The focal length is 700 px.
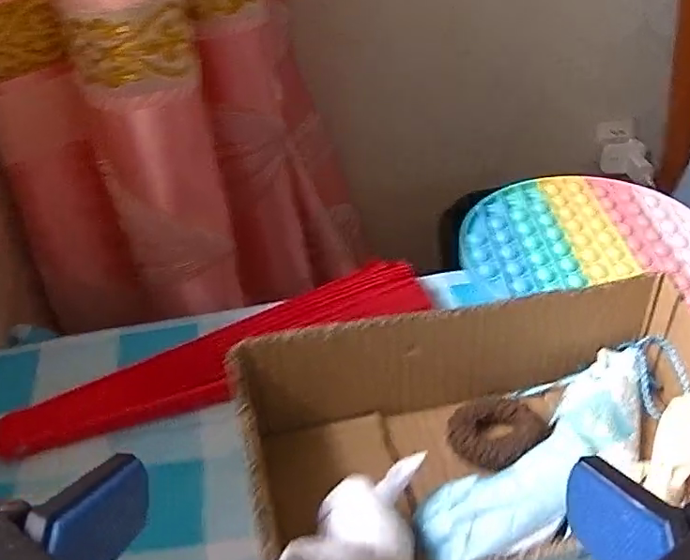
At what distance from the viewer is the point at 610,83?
114.9cm

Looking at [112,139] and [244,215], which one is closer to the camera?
[112,139]

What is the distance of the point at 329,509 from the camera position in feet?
0.895

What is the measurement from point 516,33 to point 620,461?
0.925 metres

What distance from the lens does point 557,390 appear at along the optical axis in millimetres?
368

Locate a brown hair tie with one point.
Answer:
(495, 433)

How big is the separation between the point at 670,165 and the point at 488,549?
102.0 cm

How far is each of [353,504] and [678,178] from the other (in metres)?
1.014

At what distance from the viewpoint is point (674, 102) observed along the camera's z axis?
106.9 centimetres

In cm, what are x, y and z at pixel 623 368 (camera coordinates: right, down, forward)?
(14.5, 4.5, 34.3)

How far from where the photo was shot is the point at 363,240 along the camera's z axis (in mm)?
1222

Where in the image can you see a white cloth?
[356,532]

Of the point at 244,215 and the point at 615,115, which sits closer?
the point at 244,215

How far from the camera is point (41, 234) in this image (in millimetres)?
553

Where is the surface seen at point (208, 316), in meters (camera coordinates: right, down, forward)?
(-0.090, 0.024, 0.458)

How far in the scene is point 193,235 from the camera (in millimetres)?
498

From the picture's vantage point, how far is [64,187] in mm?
532

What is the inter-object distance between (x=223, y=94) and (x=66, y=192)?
0.151 m

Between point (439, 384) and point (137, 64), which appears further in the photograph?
point (137, 64)
